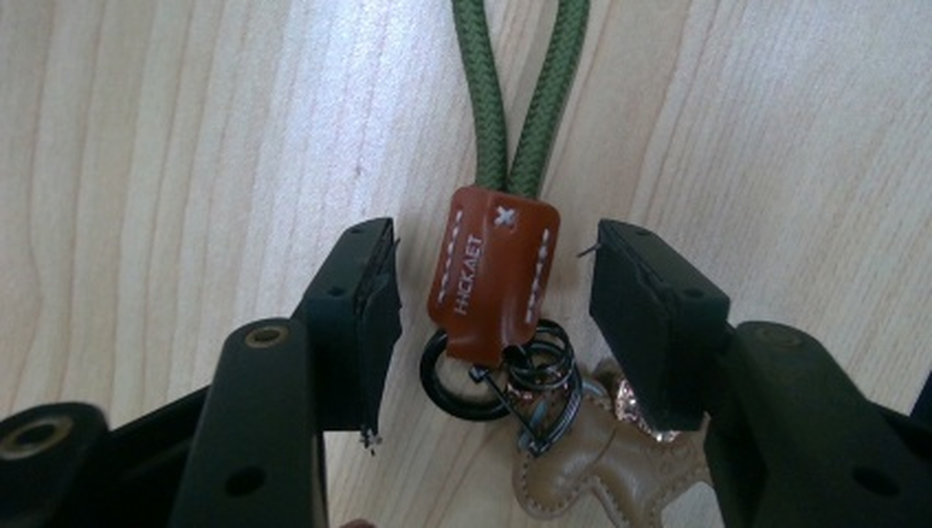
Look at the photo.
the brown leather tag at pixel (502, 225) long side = 39 millimetres
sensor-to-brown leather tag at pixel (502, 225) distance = 104 millimetres
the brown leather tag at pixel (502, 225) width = 24 millimetres
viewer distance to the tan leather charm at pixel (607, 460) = 114 millimetres
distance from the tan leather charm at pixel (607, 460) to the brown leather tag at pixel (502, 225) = 62 millimetres
